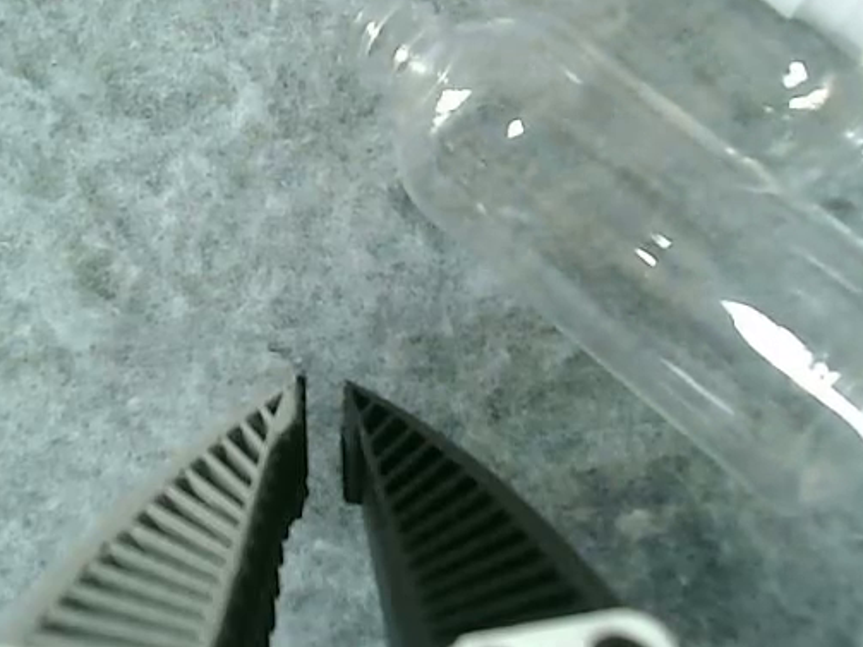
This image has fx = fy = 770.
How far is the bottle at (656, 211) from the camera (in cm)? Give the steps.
Physical size ~ 4.7 cm
Edge pixels: (566, 332), (713, 137)
Size in pixels = sqrt((713 - 566)**2 + (332 - 137)**2) = 244 px
Distance from the camera = focal length * physical size / size in pixels = 770 * 4.7 / 244 = 14.8 cm
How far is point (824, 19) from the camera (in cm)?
14.9
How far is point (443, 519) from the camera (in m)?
0.10
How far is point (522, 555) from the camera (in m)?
0.09
